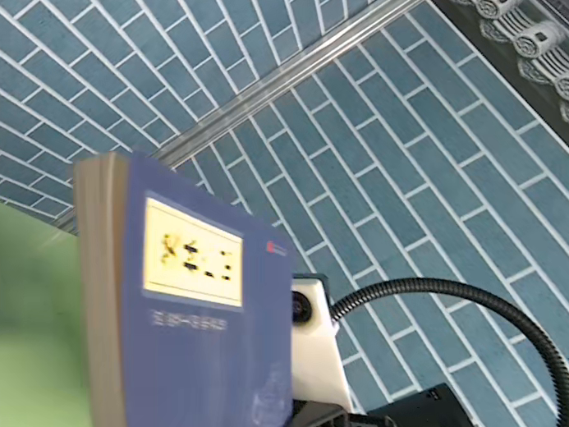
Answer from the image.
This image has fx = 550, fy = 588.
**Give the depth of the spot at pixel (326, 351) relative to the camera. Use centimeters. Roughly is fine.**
37 cm

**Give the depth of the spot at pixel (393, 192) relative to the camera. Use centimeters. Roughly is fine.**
96 cm

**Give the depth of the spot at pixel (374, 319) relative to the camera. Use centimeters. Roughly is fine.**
93 cm

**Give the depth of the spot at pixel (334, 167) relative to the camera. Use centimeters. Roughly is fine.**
98 cm

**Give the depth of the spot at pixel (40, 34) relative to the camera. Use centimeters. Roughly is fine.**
59 cm

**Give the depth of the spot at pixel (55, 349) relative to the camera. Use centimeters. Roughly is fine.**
42 cm

